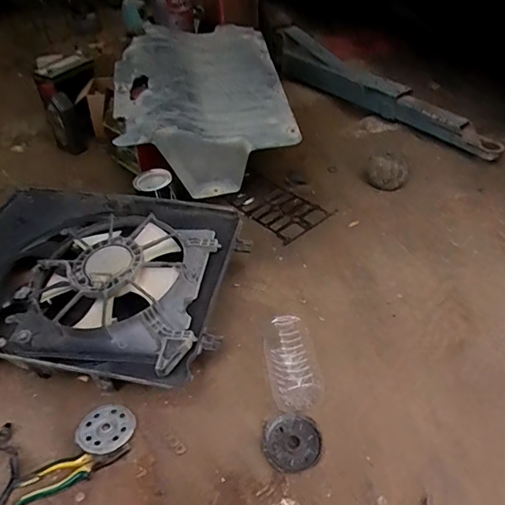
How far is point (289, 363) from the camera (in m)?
0.829
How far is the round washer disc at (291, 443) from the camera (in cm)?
80.5
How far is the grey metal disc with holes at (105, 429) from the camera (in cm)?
84.0
